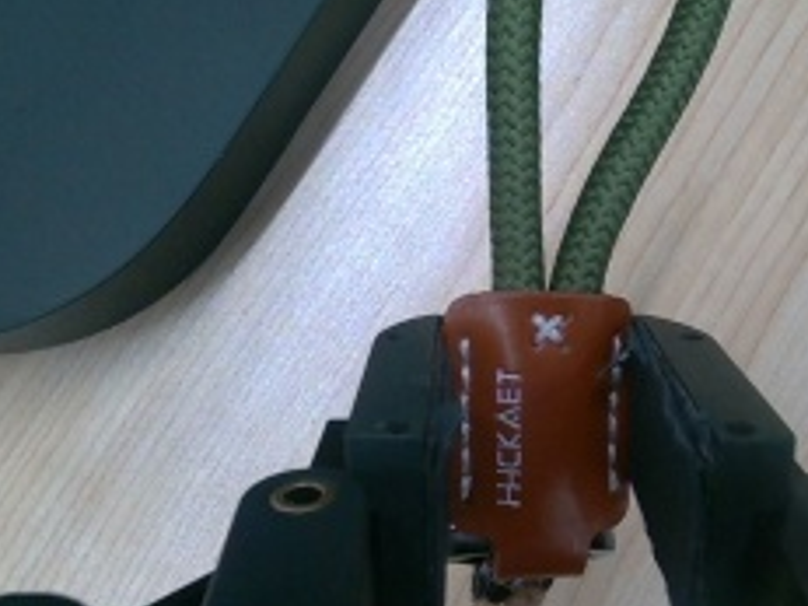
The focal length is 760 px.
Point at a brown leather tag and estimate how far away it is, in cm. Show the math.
Location: (536, 488)
Edges: (536, 292), (536, 576)
Apparent size = 576 − 292 = 284 px
Physical size ≈ 3.6 cm
Depth = focal length × physical size ÷ apparent size = 760 × 3.6 ÷ 284 = 9.6 cm
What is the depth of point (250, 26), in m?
0.194
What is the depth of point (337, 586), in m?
0.064
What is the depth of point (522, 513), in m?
0.096
